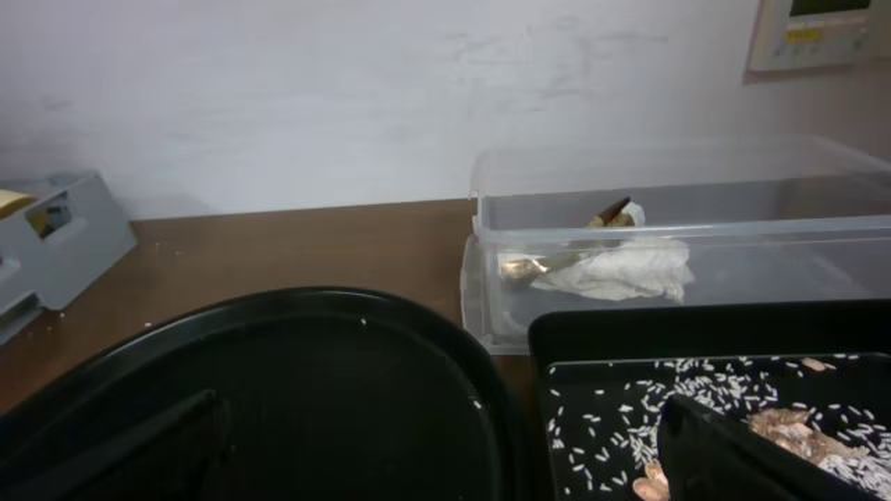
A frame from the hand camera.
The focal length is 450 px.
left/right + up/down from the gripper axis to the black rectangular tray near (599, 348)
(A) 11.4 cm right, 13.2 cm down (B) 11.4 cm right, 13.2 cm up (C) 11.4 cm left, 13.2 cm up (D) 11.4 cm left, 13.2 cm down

(A)

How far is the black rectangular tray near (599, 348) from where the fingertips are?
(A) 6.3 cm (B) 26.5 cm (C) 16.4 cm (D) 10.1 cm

(B)

